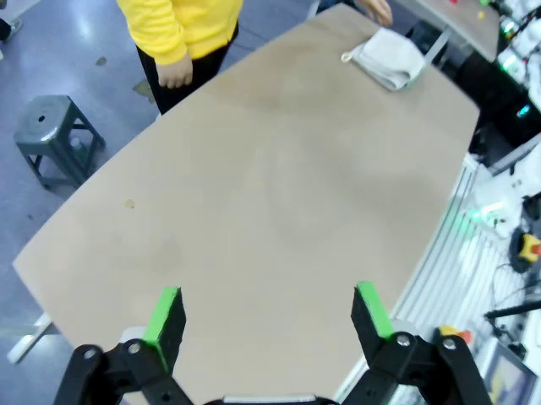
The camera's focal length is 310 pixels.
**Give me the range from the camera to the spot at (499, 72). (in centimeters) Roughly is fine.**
127 cm

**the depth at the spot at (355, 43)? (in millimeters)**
790 mm

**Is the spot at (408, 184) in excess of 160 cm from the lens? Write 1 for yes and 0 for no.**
0

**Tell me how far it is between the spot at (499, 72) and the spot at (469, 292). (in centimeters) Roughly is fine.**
136 cm

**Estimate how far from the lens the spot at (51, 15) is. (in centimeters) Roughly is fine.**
172 cm

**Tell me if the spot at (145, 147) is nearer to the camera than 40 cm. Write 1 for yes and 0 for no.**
0

